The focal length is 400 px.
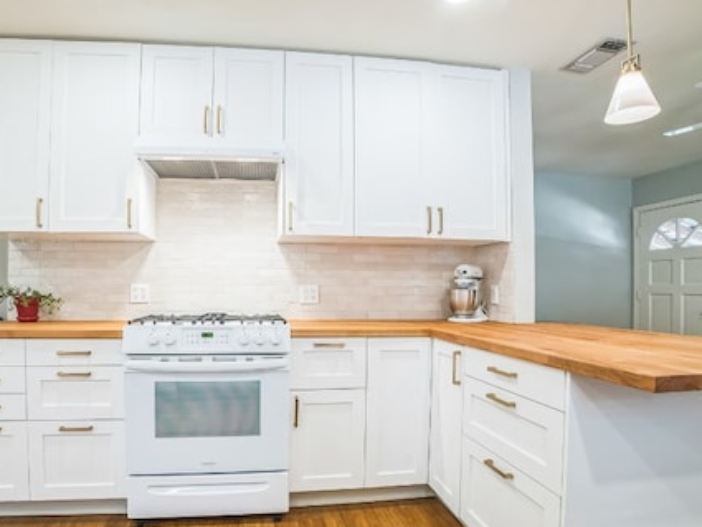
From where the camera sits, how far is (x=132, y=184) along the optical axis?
2.02 meters

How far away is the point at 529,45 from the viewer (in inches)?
92.5

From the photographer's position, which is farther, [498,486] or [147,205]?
[147,205]

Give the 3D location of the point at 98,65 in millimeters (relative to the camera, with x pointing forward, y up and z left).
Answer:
(1992, 1059, 1370)

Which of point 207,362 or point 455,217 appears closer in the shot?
point 207,362

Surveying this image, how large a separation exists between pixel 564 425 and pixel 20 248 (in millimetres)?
2868

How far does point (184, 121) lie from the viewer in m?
2.07

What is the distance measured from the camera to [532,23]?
7.08ft

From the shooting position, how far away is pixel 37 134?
1.91m

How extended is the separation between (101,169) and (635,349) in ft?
8.10

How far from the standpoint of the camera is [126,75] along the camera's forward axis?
202 cm

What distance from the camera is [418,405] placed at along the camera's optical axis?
2.10 m

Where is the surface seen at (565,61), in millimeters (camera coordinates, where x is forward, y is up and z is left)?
(2551, 1152, -1193)

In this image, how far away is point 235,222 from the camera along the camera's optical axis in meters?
2.48

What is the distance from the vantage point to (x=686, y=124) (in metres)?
3.76

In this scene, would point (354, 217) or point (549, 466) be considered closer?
point (549, 466)

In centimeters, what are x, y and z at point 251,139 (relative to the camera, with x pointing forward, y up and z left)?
(213, 67, 56)

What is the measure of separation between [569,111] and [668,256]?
8.95 feet

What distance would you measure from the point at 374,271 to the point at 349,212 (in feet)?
1.80

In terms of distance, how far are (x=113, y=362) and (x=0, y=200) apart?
1.08m

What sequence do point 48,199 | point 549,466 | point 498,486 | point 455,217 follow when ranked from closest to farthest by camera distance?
point 549,466, point 498,486, point 48,199, point 455,217

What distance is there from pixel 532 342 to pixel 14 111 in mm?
2714

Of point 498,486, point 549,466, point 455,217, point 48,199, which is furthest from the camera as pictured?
point 455,217
